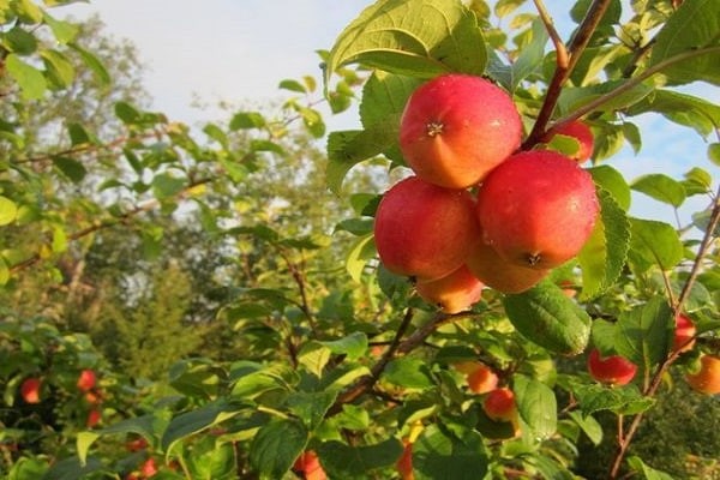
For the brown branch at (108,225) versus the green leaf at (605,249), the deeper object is the brown branch.
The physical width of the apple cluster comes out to eight centimetres.
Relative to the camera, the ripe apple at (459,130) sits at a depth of thirty-five centimetres.
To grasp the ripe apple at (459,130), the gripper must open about four centimetres.
